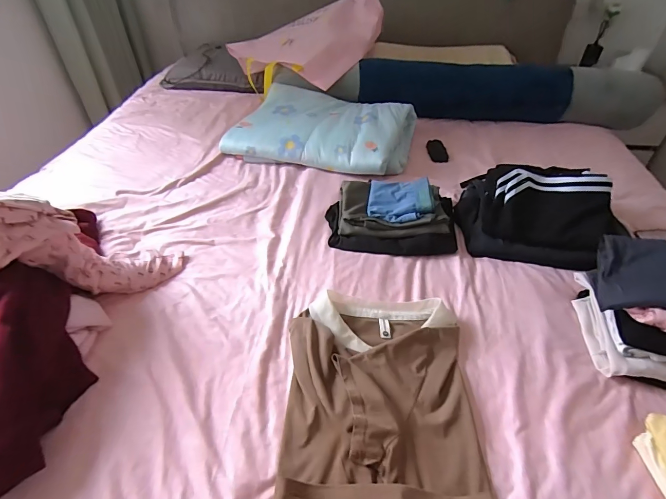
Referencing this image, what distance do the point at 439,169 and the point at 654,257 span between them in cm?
59.1

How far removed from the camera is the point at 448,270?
2.541ft

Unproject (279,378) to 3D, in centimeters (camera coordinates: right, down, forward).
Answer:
(-8.4, 20.5, 59.3)

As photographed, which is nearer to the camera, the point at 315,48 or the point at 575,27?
the point at 315,48

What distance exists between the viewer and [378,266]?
77.5 centimetres

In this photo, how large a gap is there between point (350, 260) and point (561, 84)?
1023 mm

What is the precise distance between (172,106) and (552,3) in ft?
5.505

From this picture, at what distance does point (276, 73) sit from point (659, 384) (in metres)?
1.295

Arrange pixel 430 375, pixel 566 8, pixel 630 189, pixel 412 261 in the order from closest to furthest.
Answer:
1. pixel 430 375
2. pixel 412 261
3. pixel 630 189
4. pixel 566 8

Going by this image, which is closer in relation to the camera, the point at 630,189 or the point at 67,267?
the point at 67,267

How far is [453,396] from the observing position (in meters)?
0.564

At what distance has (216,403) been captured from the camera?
0.569 m

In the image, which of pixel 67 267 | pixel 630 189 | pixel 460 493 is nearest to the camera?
pixel 460 493

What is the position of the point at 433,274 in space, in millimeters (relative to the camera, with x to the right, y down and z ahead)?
(207, 52, 770)

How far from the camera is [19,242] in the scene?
0.582 metres

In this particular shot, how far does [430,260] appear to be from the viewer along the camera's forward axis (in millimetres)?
804

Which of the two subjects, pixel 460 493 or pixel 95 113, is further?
pixel 95 113

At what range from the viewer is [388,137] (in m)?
1.017

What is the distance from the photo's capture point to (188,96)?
1491mm

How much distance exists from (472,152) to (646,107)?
636mm

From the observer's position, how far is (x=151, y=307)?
705 mm

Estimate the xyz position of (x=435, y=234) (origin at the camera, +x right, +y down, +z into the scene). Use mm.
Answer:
(221, -32, 809)

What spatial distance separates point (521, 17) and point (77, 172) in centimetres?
189.5
